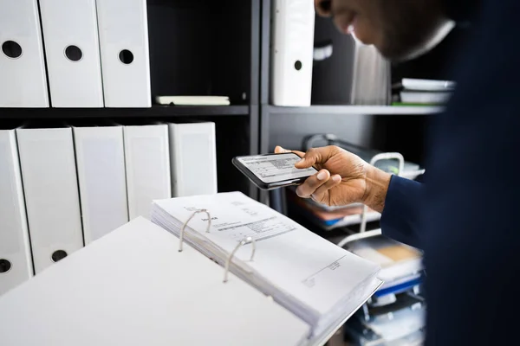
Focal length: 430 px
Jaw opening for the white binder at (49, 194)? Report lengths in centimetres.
8.4 centimetres
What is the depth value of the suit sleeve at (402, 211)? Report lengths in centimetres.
67.4 centimetres
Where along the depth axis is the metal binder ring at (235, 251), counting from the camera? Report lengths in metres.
0.495 metres
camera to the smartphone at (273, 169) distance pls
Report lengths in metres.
0.643 metres
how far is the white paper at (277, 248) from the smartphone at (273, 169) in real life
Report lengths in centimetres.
14.3 centimetres
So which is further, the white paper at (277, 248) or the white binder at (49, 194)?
the white binder
